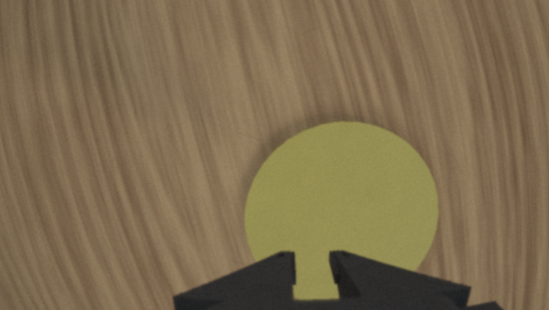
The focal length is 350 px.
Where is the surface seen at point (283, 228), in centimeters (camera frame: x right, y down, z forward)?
(0.5, 3.6, 16.6)

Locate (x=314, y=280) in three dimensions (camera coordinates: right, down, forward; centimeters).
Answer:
(2.1, 6.5, 17.0)

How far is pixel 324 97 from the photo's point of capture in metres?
0.159

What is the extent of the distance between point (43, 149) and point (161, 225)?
0.087 meters

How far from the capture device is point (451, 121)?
0.513 feet

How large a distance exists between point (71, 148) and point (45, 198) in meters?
0.040

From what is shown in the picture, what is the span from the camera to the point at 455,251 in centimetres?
16.7

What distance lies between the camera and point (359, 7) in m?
0.151

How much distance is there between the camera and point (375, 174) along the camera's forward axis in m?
0.159

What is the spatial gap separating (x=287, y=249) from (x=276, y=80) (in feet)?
0.271

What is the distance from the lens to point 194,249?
0.176 metres

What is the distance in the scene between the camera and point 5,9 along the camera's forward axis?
0.163 metres

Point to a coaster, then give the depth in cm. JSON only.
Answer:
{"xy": [341, 203], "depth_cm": 16.2}

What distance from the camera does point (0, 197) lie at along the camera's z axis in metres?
0.183
